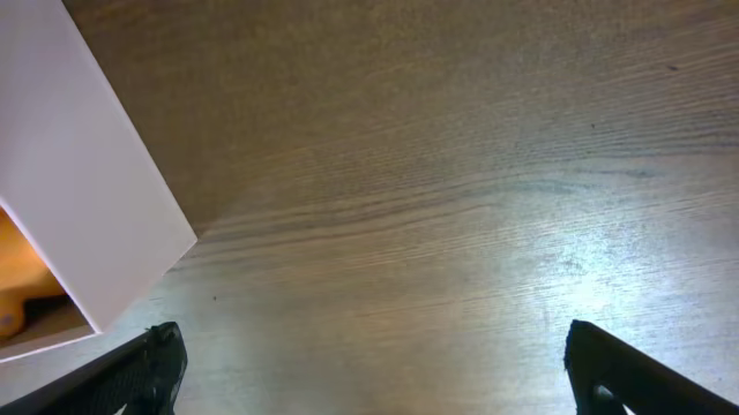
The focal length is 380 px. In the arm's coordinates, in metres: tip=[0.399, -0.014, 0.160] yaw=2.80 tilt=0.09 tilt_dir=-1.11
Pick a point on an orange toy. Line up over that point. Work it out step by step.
Orange toy: pixel (29, 283)
Going straight down, the gripper lands at: (383, 167)
Error right in the image ≈ -0.218 m
Error up in the image ≈ -0.064 m
Image right, in the arm's axes = (cos(yaw), sin(yaw)) = (cos(2.80), sin(2.80)) = (-0.942, 0.335)
Image up, in the arm's axes = (-sin(yaw), cos(yaw)) = (-0.335, -0.942)
Move = error right × image right + error up × image up = -0.218 × (-0.942, 0.335) + (-0.064) × (-0.335, -0.942) = (0.227, -0.013) m
Target = tip + move = (0.399, -0.014) + (0.227, -0.013) = (0.626, -0.027) m
Length of the move = √(0.227² + (-0.013)²) = 0.227 m
Lined up before moving (within 0.02 m)? 0.227 ≥ 0.02, so no
